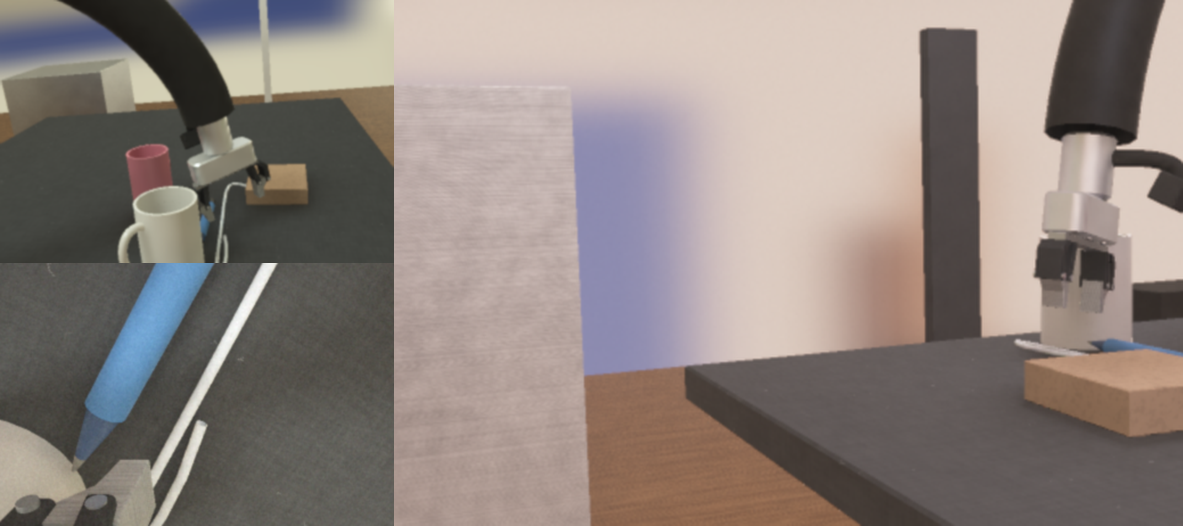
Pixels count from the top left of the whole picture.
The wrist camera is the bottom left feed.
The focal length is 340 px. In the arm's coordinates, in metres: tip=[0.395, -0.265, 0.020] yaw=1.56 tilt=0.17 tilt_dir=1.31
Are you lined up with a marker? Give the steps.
Marker: at (154, 321)
Where the gripper would land: (251, 418)
Offset right in the picture ≈ -0.032 m
Offset up in the picture ≈ 0.042 m
Picture right, in the arm's axes = (cos(yaw), sin(yaw)) = (cos(1.56), sin(1.56)) = (0.011, 1.000)
Picture up, in the arm's axes = (-sin(yaw), cos(yaw)) = (-1.000, 0.011)
Move = offset right × picture right + offset up × picture up = -0.032 × (0.011, 1.000) + 0.042 × (-1.000, 0.011) = (-0.042, -0.032) m
Target = tip + move = (0.395, -0.265) + (-0.042, -0.032) = (0.353, -0.297) m
Distance to move = √((-0.042)² + (-0.032)²) = 0.053 m
Lined up (within 0.02 m)? 0.053 ≥ 0.02, so no
